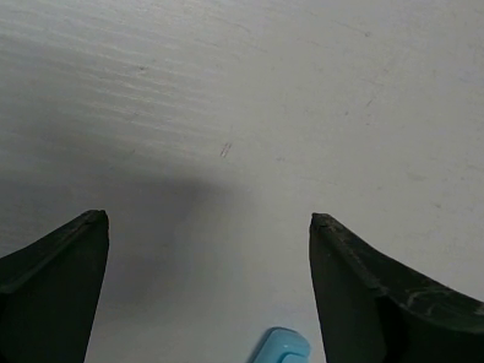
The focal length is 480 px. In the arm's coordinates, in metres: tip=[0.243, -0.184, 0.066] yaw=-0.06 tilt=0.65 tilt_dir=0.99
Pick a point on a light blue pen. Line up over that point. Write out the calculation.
Light blue pen: at (279, 361)
Going straight down, the gripper lands at: (165, 169)
Offset right in the image: about 0.049 m
Offset up in the image: about -0.101 m
Image right, in the arm's axes = (cos(yaw), sin(yaw)) = (cos(-0.06), sin(-0.06)) = (0.998, -0.060)
Image up, in the arm's axes = (-sin(yaw), cos(yaw)) = (0.060, 0.998)
Move = offset right * image right + offset up * image up = 0.049 * (0.998, -0.060) + (-0.101) * (0.060, 0.998) = (0.043, -0.104) m
Goal = tip + move = (0.243, -0.184) + (0.043, -0.104) = (0.286, -0.288) m
Distance to move = sqrt(0.043^2 + (-0.104)^2) = 0.113 m
Lined up to begin with (within 0.02 m)? 0.113 >= 0.02, so no
